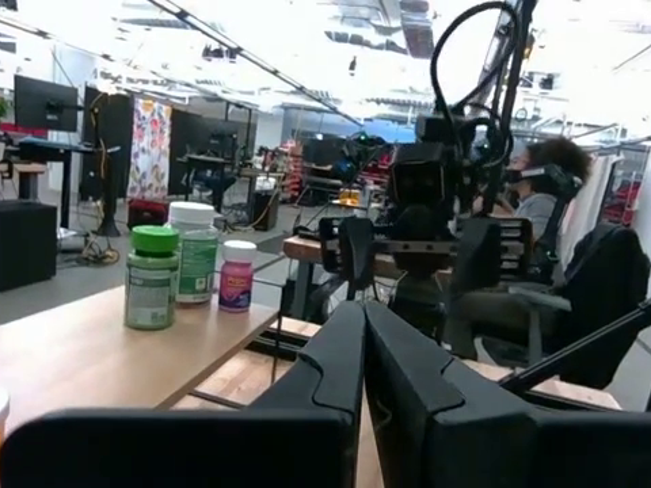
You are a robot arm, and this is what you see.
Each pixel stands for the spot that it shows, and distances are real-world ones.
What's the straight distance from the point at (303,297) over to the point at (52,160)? ~289.3 cm.
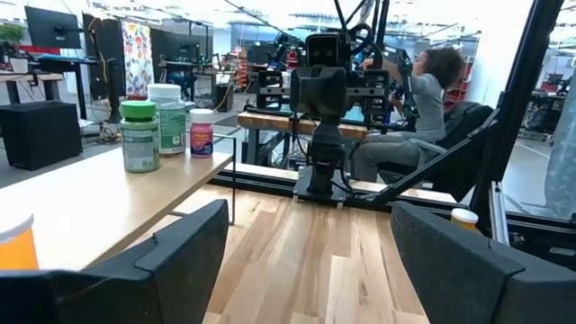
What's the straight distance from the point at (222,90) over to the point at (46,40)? ~236.2 cm.
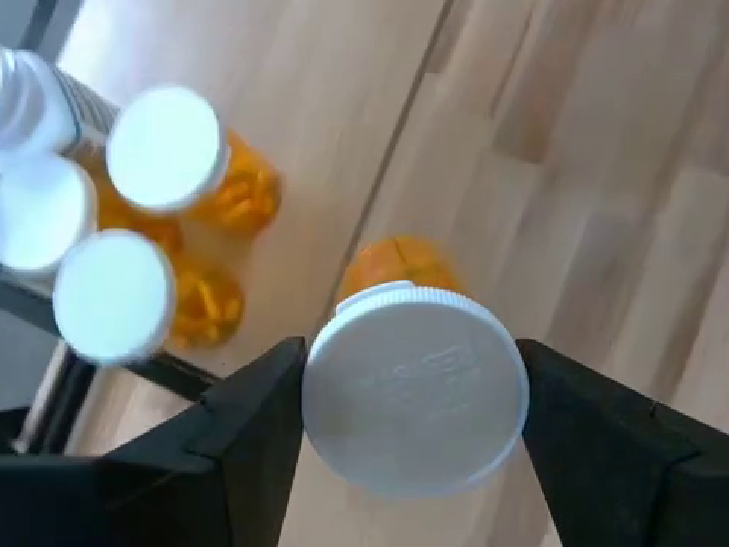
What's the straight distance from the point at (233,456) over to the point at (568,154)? ~35.1 cm.
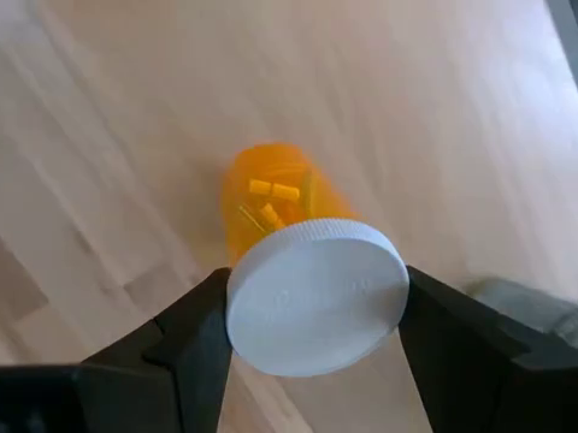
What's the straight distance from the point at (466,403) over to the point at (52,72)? ~28.5 cm.
